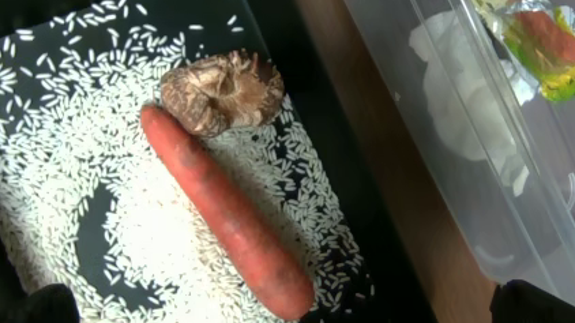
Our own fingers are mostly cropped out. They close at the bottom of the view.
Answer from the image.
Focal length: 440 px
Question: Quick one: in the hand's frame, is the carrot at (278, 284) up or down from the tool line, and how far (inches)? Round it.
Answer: 3in down

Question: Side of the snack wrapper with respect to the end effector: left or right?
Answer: Right

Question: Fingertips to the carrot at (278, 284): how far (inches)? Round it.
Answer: 5in

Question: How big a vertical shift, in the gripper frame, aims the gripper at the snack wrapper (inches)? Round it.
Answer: 1in up

